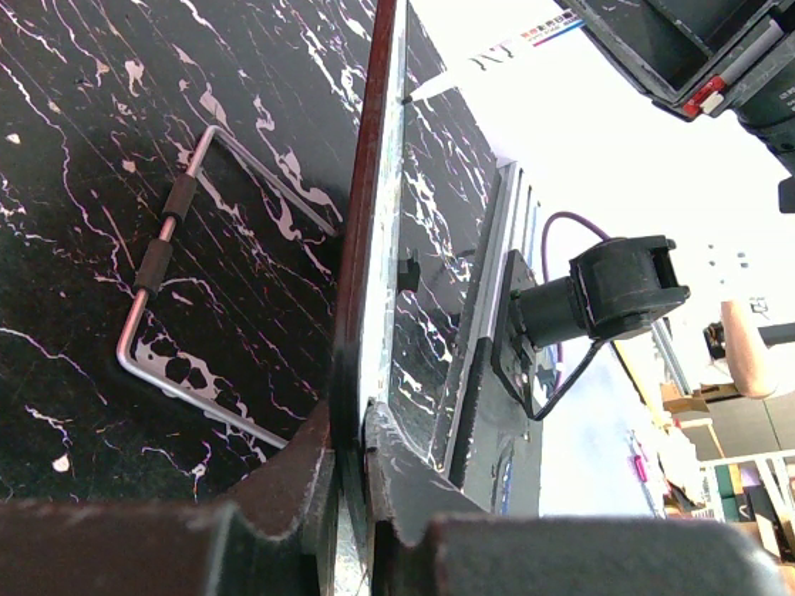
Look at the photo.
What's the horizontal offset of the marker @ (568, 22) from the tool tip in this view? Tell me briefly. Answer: Taken left-right from the claw, the marker @ (568, 22) is located 10.7 centimeters to the right.
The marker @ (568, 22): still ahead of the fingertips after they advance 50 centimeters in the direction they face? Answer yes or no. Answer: No.
